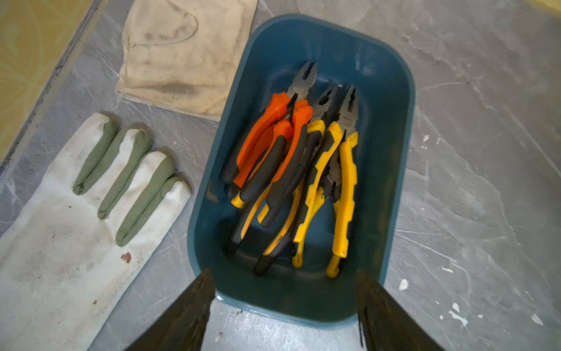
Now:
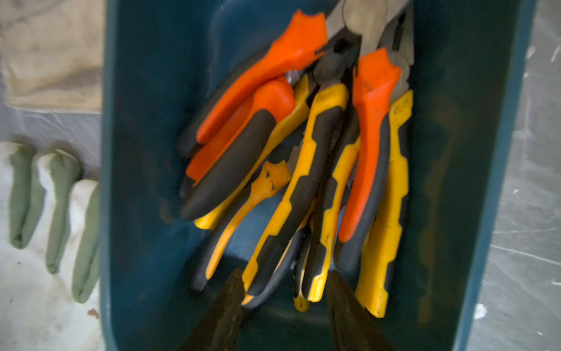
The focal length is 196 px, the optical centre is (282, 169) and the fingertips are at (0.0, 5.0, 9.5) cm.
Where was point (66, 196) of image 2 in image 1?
[138, 160]
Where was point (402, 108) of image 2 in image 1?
[353, 139]
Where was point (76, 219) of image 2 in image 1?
[141, 177]
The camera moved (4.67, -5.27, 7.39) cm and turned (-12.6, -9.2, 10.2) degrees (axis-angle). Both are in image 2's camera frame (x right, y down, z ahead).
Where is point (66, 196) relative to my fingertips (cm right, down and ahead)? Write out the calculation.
Match in image 1: (138, 160)
Lens distortion: small
Corrected for the turn = (138, 160) rotated by (12.6, 9.2, -10.2) degrees = (176, 140)
Parallax in x = 176 - 66 = 110 px
Pixels from centre = 176 - 282 = -106 px
Depth = (focal length * move right - pixels from centre * move ahead) / parallax = (196 * 4.67 - (-106) * 7.39) / 110 = (915.32 - (-783.34)) / 110 = 1698.66 / 110 = 15.4 cm
Right of the camera = (x - centre x) * depth / focal length = (66 - 282) * 15.4 / 196 = -17.0 cm
Down from the camera = (y - centre y) * depth / focal length = (196 - 169) * 15.4 / 196 = 2.1 cm
From the fingertips = (right, down, depth) - fingertips = (-17.0, 2.1, 15.4) - (0.0, 5.0, 9.5) = (-17.0, -2.9, 5.9) cm
Between the fingers? no
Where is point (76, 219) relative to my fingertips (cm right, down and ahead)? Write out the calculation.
Match in image 1: (141, 177)
Lens distortion: small
Corrected for the turn = (141, 177) rotated by (12.6, 9.2, -10.2) degrees = (183, 155)
Parallax in x = 183 - 76 = 107 px
Pixels from centre = 183 - 282 = -99 px
Depth = (focal length * move right - pixels from centre * move ahead) / parallax = (196 * 4.67 - (-99) * 7.39) / 107 = (915.32 - (-731.61)) / 107 = 1646.93 / 107 = 15.4 cm
Right of the camera ≈ -16.2 cm
Down from the camera ≈ 3.7 cm
From the fingertips = (right, down, depth) - fingertips = (-16.2, 3.7, 15.4) - (0.0, 5.0, 9.5) = (-16.2, -1.3, 5.9) cm
Between the fingers? no
